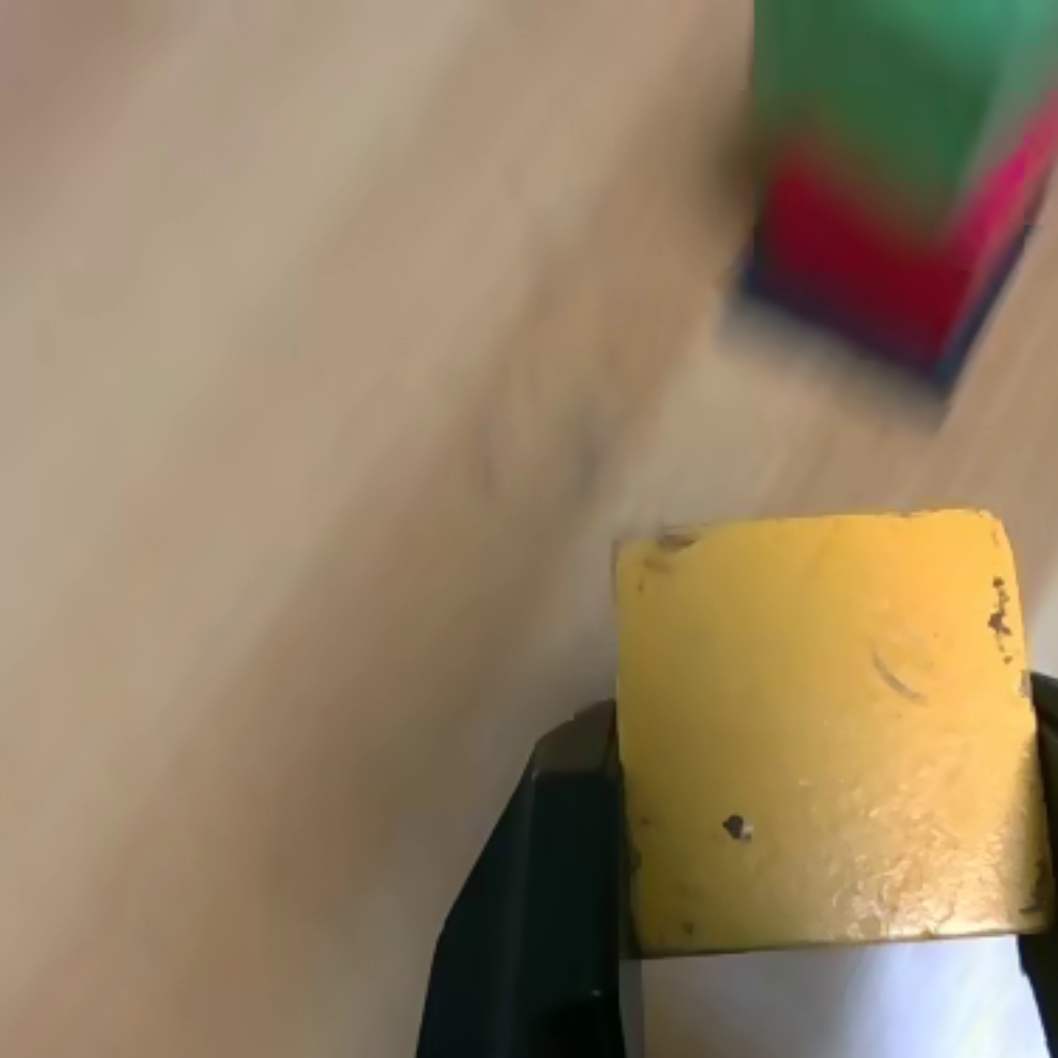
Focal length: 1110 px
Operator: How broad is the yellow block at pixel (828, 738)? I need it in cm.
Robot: 4.0 cm.
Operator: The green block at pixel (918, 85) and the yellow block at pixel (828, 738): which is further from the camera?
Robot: The green block.
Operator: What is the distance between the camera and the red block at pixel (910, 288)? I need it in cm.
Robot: 20.8 cm.
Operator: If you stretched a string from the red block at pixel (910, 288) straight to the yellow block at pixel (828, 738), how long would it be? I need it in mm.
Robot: 135 mm.
